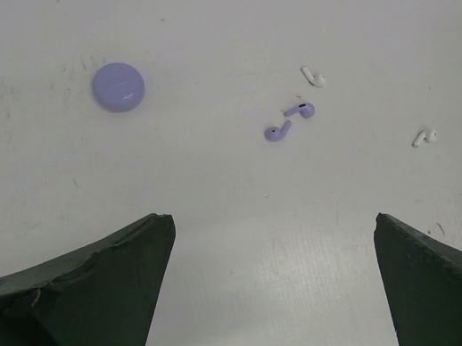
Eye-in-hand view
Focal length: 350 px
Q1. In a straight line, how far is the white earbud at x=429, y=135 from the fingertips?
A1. Looks like 12.8 inches.

